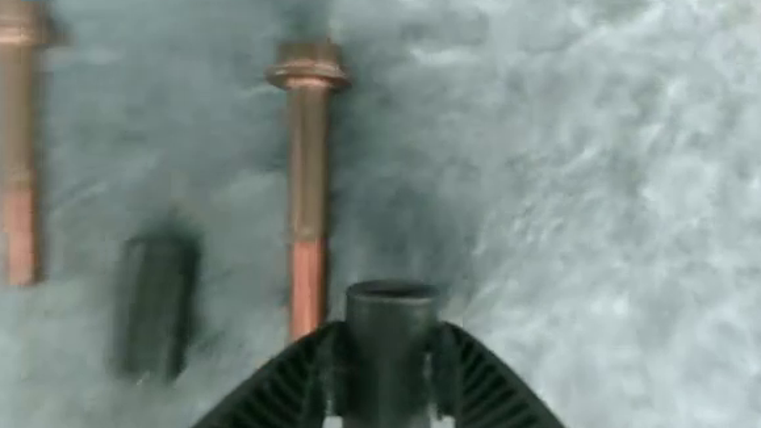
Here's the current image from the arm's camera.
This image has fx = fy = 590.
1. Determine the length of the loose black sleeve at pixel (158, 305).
1.6 inches.
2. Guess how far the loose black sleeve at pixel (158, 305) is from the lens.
6.0 inches.
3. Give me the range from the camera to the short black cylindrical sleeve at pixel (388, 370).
4.5 inches.
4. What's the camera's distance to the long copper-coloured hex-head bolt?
5.9 inches.
